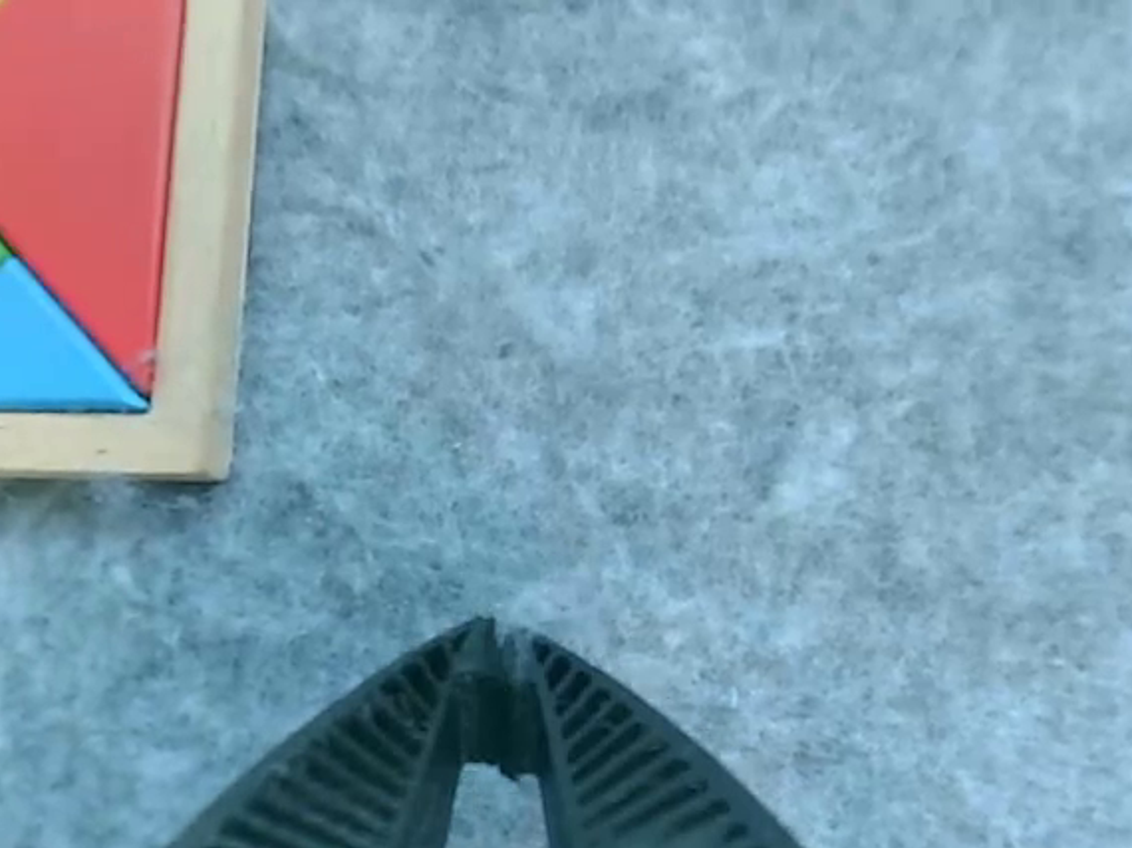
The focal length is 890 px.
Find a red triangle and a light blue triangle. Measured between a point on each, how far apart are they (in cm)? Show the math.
Red triangle: pixel (44, 114), depth ≈ 14.3 cm
Light blue triangle: pixel (8, 348), depth ≈ 13.8 cm
Difference in the image plane ≈ 3.8 cm
Depth difference = 14.3 - 13.8 = 0.5 cm
Total distance = √(difference in the image plane² + depth difference²) = √(3.8² + 0.5²) = 3.8 cm
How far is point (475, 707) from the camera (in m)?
0.113
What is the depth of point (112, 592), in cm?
14.0
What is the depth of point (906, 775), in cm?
12.9
